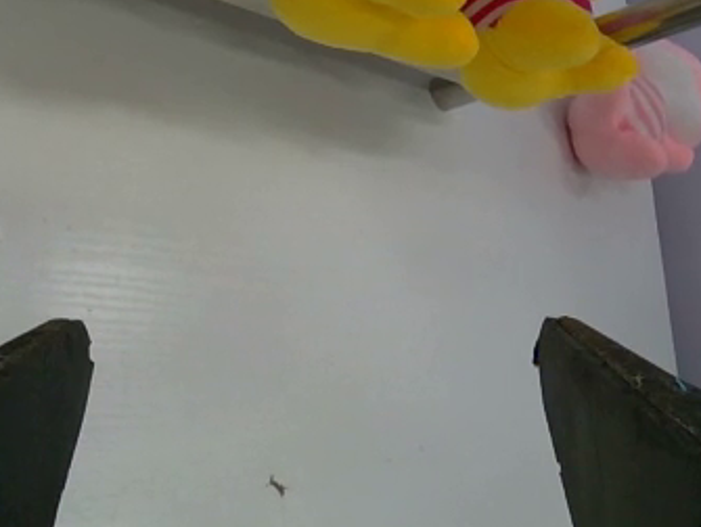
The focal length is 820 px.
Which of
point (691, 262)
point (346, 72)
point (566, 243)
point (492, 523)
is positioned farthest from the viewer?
point (691, 262)

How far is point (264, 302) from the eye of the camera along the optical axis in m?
0.407

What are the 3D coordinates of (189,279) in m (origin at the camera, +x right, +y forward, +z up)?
(-0.074, 0.374, -0.007)

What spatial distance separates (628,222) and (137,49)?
0.531 m

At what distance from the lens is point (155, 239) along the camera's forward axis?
36.4 centimetres

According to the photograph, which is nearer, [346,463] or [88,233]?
[88,233]

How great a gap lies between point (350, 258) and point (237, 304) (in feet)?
0.291

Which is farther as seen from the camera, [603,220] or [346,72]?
[603,220]

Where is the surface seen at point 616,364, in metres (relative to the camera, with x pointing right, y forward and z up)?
(0.037, 0.114, -0.014)

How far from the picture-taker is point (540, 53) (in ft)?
1.322

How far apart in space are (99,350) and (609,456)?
0.262 meters

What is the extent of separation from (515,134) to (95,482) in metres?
0.422

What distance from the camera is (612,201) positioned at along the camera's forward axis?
0.740 meters

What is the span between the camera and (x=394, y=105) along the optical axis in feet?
1.690

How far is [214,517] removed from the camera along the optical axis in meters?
0.364

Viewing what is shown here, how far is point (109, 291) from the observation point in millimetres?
342

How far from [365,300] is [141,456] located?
0.546 feet

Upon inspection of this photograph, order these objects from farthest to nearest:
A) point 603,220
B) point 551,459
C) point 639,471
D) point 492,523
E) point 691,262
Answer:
1. point 691,262
2. point 603,220
3. point 551,459
4. point 492,523
5. point 639,471

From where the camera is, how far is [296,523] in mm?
398

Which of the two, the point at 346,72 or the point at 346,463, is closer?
the point at 346,463

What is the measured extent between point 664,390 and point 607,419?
0.039 feet

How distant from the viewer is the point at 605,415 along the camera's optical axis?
114mm

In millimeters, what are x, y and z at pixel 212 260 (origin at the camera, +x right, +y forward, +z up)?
(-65, 386, 2)
